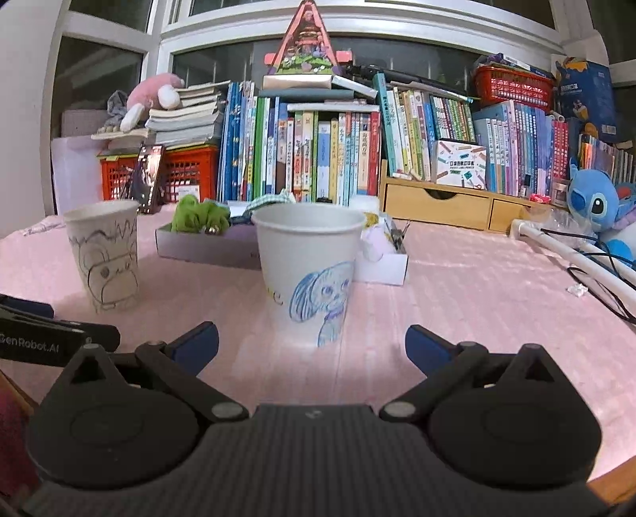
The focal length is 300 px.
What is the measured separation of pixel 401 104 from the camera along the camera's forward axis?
0.596 meters

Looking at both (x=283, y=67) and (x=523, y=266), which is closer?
(x=523, y=266)

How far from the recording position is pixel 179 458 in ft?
0.130

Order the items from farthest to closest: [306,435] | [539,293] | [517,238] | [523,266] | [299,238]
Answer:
[517,238] → [523,266] → [539,293] → [299,238] → [306,435]

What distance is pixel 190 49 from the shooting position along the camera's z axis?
744mm

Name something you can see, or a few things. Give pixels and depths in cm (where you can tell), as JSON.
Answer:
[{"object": "blue dog drawing", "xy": [329, 295], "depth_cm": 18.9}, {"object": "blue plush", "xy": [596, 203]}, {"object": "pink plush", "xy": [153, 98], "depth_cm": 58.3}, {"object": "low grey box", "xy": [207, 249], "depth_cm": 32.2}]

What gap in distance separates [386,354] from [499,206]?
1.746ft

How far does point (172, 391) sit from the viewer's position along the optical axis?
0.062m

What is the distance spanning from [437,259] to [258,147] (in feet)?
1.495

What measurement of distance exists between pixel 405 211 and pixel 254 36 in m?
0.683

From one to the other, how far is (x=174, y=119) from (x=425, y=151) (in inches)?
22.96

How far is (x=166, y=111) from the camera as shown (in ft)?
1.891

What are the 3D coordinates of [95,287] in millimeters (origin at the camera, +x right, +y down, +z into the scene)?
(-187, 28, 202)

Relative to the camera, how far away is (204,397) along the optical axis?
6.1cm

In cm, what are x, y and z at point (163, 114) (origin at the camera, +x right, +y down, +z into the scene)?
(-35.6, -33.0, 57.7)

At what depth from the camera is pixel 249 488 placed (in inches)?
1.39

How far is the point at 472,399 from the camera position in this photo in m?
0.055

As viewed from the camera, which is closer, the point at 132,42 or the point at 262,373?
the point at 262,373
